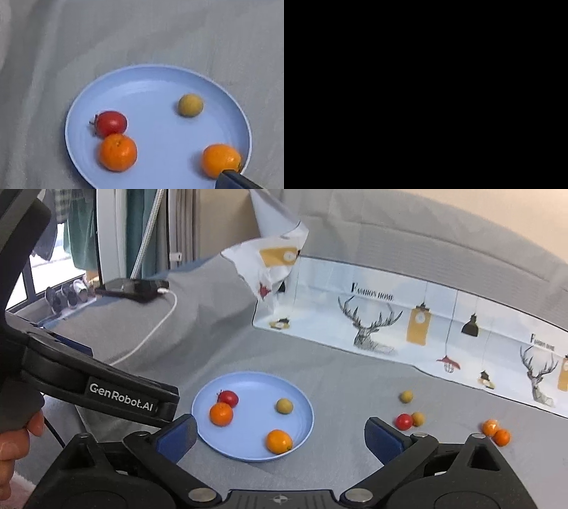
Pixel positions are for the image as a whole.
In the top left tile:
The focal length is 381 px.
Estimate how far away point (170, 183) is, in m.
0.365
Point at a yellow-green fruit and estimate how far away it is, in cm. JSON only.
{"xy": [190, 105], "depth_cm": 42.0}
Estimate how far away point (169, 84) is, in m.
0.458
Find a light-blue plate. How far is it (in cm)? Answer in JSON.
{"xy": [155, 143], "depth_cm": 40.3}
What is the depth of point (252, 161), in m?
0.383
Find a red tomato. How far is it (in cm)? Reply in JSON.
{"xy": [110, 124], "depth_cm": 39.9}
